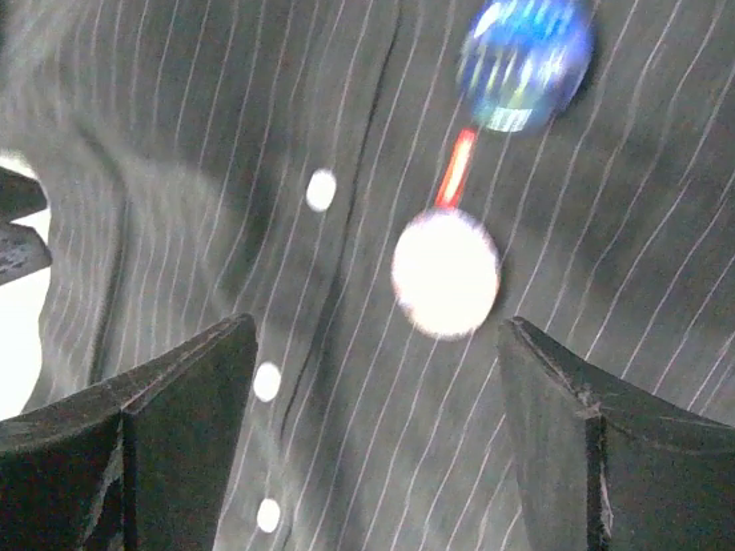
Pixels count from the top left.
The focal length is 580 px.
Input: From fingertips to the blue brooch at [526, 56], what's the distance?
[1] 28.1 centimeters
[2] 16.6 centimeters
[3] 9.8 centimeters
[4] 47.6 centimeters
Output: [3] 9.8 centimeters
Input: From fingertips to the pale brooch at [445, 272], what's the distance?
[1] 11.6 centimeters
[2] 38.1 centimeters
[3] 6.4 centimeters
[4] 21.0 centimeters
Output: [3] 6.4 centimeters
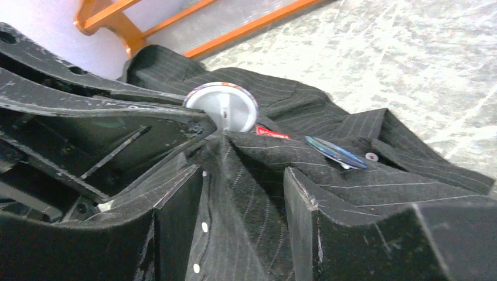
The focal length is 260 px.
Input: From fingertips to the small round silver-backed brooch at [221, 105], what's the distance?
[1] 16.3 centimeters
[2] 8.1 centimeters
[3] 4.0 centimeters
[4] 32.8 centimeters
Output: [3] 4.0 centimeters
